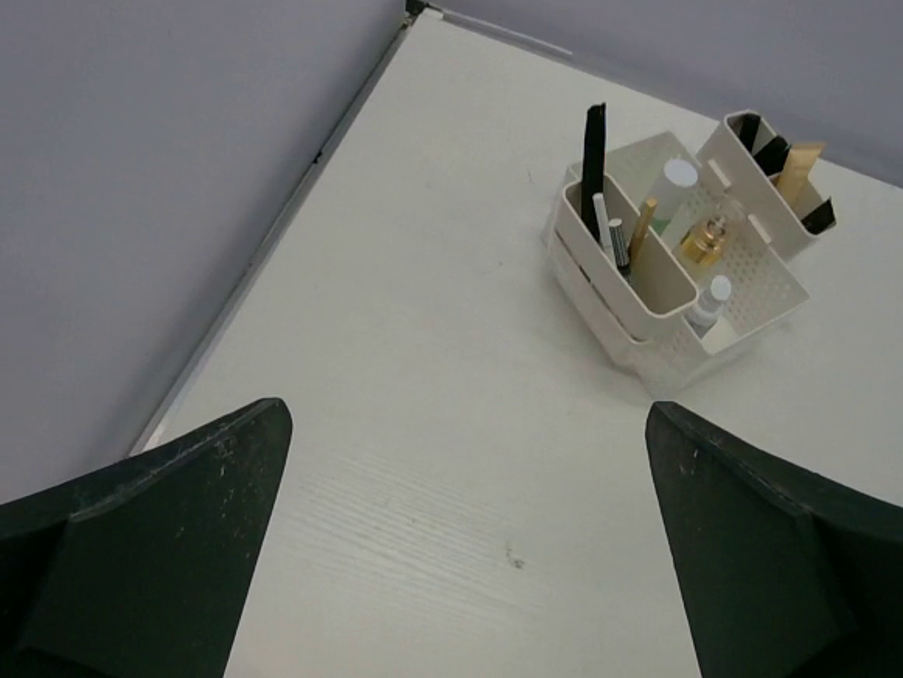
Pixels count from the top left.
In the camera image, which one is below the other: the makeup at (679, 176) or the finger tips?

The finger tips.

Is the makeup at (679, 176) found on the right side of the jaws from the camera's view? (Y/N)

Y.

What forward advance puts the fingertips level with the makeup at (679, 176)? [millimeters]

339 mm.

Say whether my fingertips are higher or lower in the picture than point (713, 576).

Higher.

